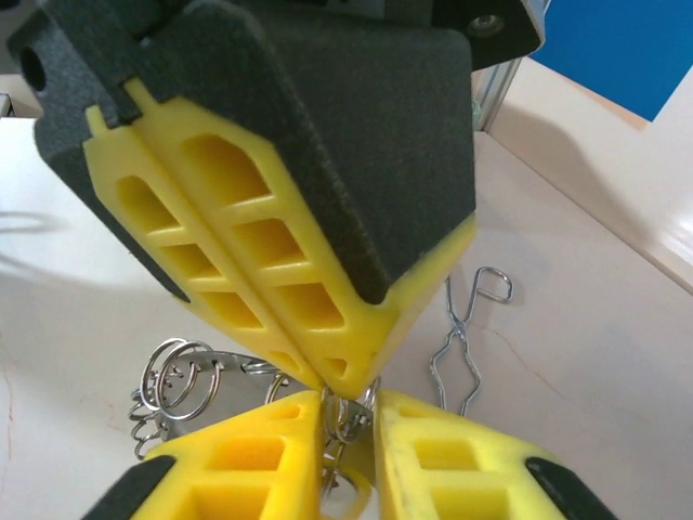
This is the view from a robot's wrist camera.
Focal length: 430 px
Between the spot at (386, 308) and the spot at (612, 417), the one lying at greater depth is the spot at (612, 417).
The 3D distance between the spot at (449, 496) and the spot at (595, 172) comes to 687 millimeters.
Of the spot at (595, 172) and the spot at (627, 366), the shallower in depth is the spot at (627, 366).
